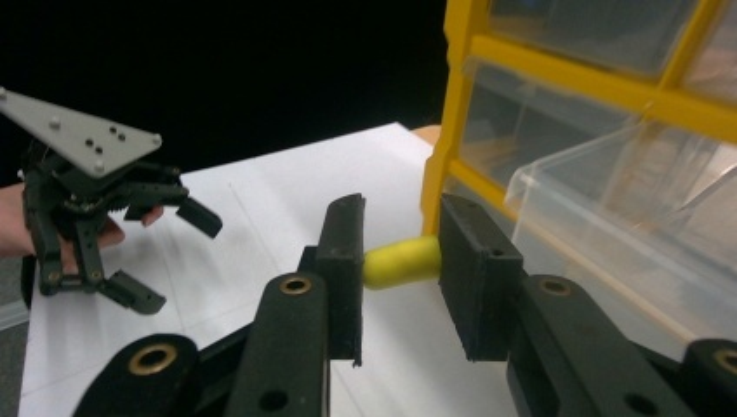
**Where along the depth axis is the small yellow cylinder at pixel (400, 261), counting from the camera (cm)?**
8.9 cm

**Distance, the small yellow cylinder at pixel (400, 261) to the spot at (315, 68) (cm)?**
81.3 cm

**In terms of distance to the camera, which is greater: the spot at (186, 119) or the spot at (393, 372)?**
The spot at (186, 119)

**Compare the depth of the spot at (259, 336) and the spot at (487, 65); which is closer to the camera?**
The spot at (259, 336)

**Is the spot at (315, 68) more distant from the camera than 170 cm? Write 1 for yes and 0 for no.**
0

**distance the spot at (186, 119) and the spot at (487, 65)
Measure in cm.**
69.0 cm

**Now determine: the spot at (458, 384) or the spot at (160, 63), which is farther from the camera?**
The spot at (160, 63)

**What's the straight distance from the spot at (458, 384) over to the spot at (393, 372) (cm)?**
4.8 cm

